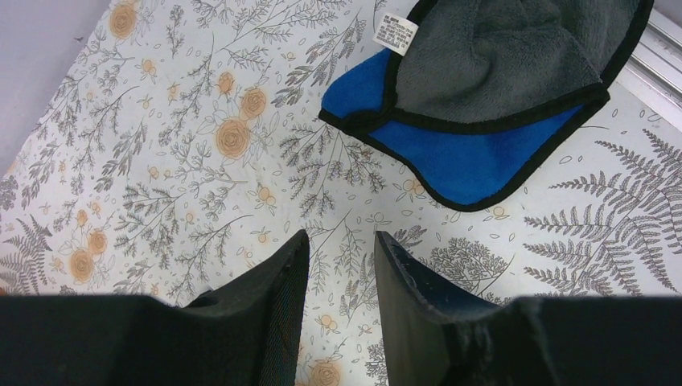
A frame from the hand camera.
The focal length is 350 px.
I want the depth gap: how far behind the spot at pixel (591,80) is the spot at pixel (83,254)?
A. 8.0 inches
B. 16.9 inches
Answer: A
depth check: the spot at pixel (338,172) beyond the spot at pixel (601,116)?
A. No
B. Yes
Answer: B
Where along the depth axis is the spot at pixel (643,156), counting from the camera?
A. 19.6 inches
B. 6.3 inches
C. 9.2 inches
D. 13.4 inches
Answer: C
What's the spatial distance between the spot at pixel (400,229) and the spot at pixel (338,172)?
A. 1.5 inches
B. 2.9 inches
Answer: B
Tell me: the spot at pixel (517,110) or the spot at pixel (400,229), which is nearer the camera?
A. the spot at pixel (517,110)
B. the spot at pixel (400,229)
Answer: A
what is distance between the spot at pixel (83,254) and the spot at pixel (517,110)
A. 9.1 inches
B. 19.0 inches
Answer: B
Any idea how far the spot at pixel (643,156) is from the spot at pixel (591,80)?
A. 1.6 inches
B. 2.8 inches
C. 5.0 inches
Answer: B
